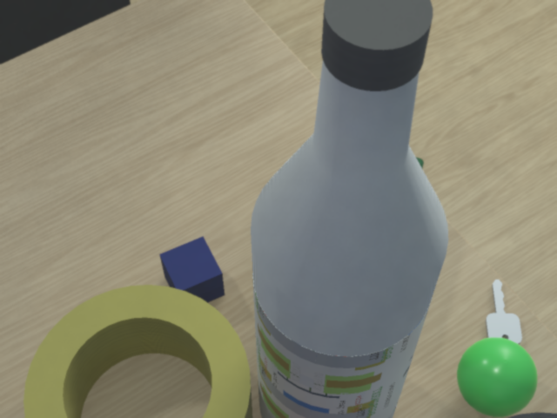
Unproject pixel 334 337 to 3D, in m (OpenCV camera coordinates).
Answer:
(0.021, 0.049, 0.334)

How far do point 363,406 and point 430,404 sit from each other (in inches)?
4.15

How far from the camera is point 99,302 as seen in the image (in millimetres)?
474

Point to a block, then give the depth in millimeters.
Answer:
[193, 270], 507 millimeters

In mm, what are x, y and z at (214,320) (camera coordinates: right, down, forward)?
(-34, 60, 468)

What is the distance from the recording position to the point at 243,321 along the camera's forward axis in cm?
52.1

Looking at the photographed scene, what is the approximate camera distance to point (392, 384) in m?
0.398

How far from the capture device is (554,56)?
1.691m

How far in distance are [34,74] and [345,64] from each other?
43.0 cm

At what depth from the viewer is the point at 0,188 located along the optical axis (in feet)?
1.875

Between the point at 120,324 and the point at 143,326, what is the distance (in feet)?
0.045

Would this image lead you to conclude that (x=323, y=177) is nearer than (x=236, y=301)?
Yes

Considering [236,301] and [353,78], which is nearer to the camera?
[353,78]

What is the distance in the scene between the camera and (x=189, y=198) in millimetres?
568

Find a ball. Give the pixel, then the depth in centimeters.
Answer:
(497, 377), 45.9 centimeters

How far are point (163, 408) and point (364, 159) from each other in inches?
10.54

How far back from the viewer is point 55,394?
0.446 metres

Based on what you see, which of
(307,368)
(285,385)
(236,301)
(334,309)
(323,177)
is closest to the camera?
(323,177)

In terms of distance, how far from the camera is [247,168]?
0.580 metres
